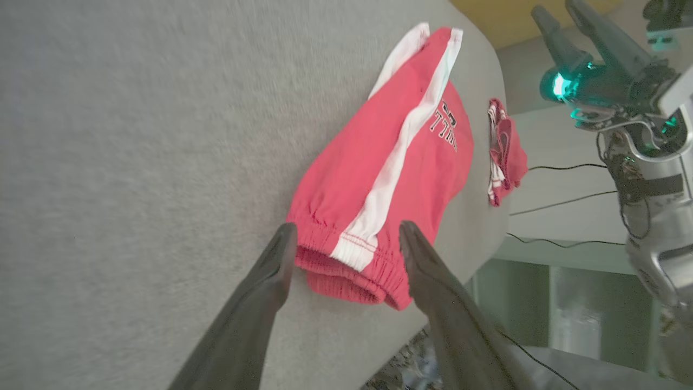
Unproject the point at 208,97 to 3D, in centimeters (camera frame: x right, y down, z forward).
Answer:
(-7.6, -6.0, 14.3)

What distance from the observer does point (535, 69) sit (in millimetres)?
780

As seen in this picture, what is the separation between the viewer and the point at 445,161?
266mm

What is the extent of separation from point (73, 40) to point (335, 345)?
24.9cm

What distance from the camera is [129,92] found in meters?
0.12

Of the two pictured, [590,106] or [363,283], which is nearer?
[363,283]

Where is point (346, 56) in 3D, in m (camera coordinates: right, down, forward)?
(0.001, -0.124, 0.217)

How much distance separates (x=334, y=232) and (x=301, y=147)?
0.239ft

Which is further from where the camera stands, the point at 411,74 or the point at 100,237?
the point at 411,74

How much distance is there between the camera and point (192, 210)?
0.458ft

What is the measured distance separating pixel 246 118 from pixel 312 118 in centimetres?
4.9

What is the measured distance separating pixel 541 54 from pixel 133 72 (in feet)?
3.33

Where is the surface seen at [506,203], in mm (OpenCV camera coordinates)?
(354, -8, 578)

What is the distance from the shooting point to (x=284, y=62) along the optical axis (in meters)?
0.18

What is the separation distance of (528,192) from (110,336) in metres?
1.21

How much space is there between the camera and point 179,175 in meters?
0.14

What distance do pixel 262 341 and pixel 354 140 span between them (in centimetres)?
14.2

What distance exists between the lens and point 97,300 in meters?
0.11

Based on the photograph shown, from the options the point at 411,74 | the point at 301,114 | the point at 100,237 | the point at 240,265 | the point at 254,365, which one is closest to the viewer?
the point at 254,365

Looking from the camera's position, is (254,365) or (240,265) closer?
(254,365)

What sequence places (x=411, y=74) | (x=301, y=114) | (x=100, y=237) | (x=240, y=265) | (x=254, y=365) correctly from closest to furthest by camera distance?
(x=254, y=365) → (x=100, y=237) → (x=240, y=265) → (x=301, y=114) → (x=411, y=74)

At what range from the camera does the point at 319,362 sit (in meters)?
0.21

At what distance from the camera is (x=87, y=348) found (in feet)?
0.36
